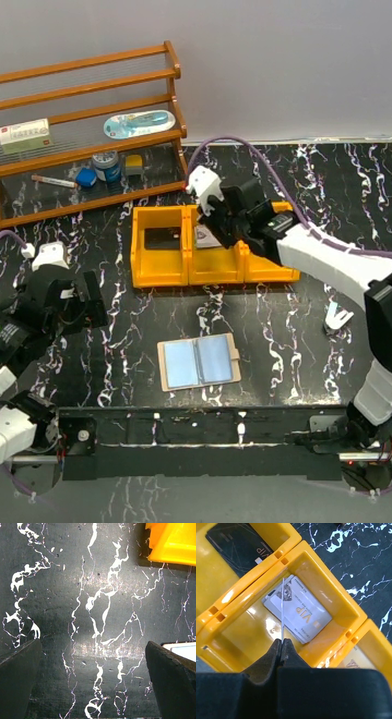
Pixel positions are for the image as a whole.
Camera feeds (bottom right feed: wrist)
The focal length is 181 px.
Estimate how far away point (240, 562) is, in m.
0.250
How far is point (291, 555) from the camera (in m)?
0.193
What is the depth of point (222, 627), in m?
0.206
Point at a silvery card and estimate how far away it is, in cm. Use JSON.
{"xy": [302, 613], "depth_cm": 26.3}
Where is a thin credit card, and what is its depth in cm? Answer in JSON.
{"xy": [283, 609], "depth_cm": 25.5}
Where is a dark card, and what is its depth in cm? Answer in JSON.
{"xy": [238, 546], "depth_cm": 25.0}
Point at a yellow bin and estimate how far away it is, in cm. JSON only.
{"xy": [252, 598], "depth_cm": 19.4}
